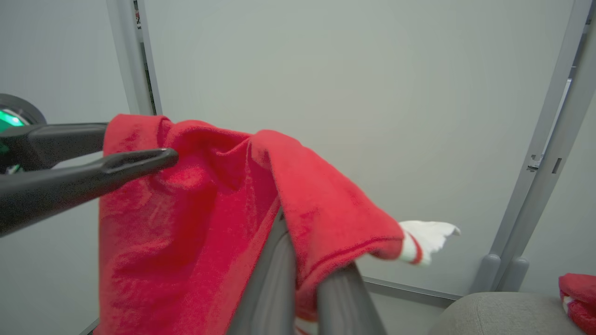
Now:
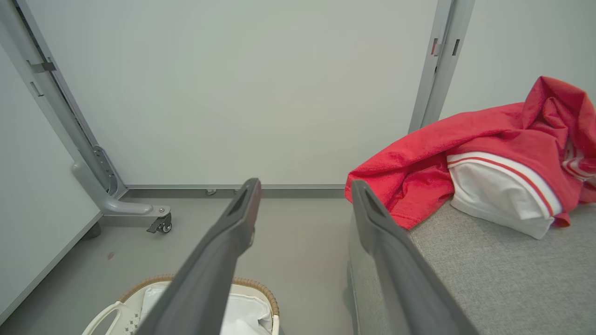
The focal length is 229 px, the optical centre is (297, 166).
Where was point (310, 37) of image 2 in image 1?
[392, 137]
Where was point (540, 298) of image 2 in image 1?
out of view
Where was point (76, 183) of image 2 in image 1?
hidden
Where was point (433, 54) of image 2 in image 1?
[529, 168]
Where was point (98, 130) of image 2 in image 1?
hidden
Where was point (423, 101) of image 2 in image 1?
[514, 215]
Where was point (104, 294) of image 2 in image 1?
out of view
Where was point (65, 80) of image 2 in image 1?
hidden
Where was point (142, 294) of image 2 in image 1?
out of view
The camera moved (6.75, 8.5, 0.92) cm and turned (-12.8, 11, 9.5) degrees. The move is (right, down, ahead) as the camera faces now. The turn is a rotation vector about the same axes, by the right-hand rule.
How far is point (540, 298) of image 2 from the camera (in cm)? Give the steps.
Match in image 1: out of view, so can't triangulate
Depth ≈ 17.9 cm
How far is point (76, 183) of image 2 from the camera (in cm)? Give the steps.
Match in image 1: hidden, so can't triangulate
Depth ≈ 60.7 cm
